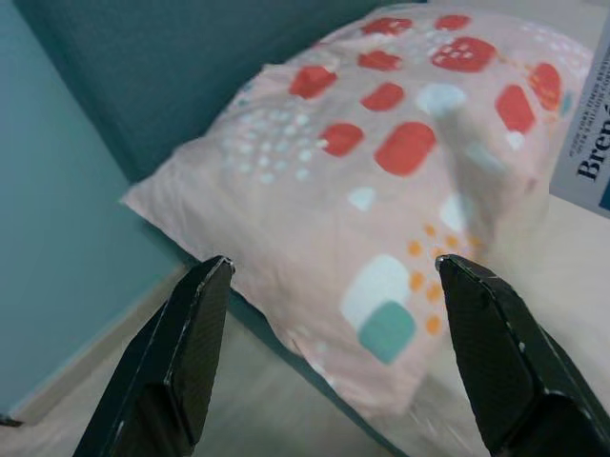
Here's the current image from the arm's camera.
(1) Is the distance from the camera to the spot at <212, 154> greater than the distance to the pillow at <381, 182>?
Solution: Yes.
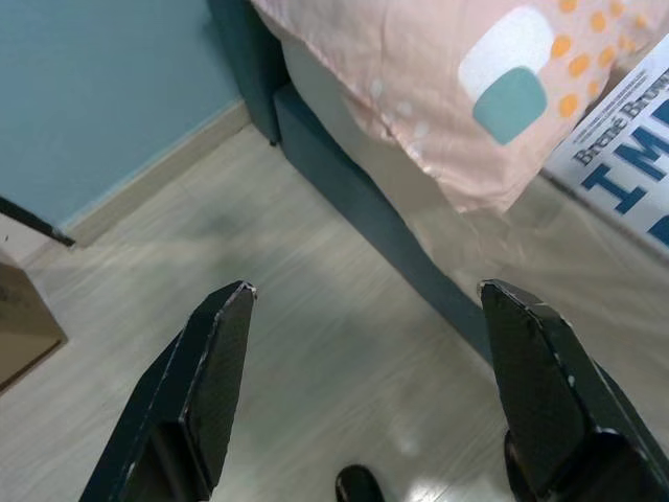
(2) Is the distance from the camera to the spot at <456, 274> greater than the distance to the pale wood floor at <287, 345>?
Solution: No.
